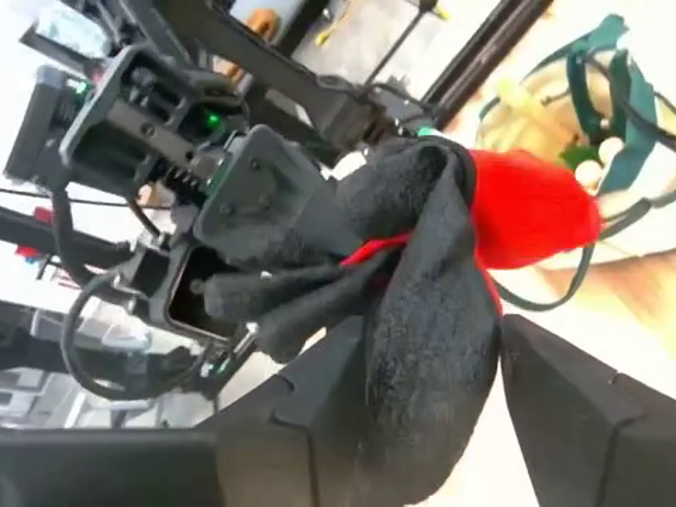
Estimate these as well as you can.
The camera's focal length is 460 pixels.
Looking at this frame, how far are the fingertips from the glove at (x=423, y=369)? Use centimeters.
1.2 cm
